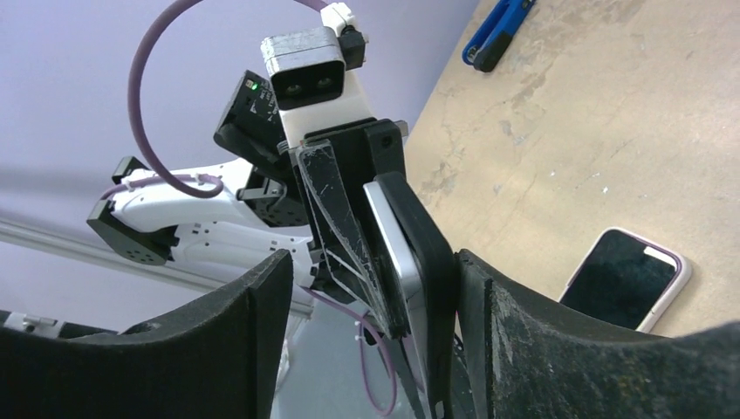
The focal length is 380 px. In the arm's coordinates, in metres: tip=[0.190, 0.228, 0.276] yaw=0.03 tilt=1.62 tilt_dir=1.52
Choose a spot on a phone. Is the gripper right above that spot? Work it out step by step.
Phone: at (627, 281)
Spot straight below the gripper: (715, 380)
Error right in the image: about -0.012 m
Error up in the image: about 0.080 m
Image right, in the arm's axes = (cos(yaw), sin(yaw)) = (cos(0.03), sin(0.03)) = (1.000, 0.030)
Image up, in the arm's axes = (-sin(yaw), cos(yaw)) = (-0.030, 1.000)
Move = error right * image right + error up * image up = -0.012 * (1.000, 0.030) + 0.080 * (-0.030, 1.000) = (-0.014, 0.080) m
New position = tip + move = (0.190, 0.228) + (-0.014, 0.080) = (0.176, 0.308) m
Length of the move = sqrt((-0.014)^2 + 0.080^2) = 0.081 m
Lined up (within 0.02 m)? 0.081 >= 0.02, so no
